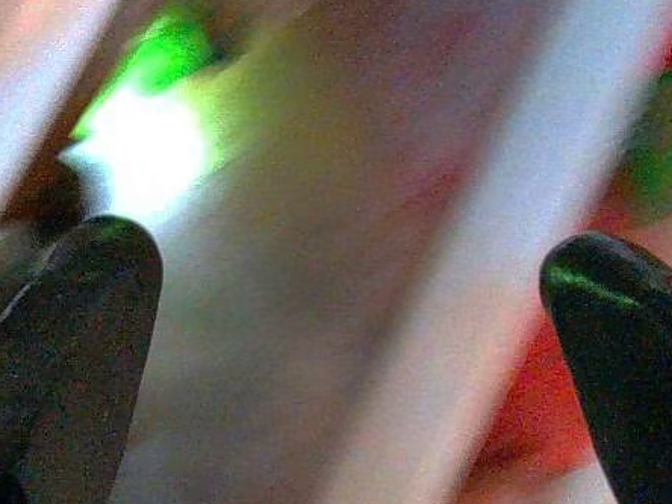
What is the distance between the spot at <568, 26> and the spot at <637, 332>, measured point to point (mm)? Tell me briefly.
About 159 mm apart.
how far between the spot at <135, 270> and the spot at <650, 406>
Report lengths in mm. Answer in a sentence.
It's about 68 mm.
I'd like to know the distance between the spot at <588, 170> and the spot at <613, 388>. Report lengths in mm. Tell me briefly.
approx 118 mm
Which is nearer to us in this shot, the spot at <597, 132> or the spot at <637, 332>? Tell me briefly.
Looks like the spot at <637, 332>.
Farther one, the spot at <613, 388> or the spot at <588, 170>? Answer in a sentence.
I'd go with the spot at <588, 170>.
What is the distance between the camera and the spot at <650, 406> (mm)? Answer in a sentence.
The camera is 74 mm from the spot at <650, 406>.
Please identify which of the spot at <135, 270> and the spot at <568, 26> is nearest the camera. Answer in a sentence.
The spot at <135, 270> is the nearer one.
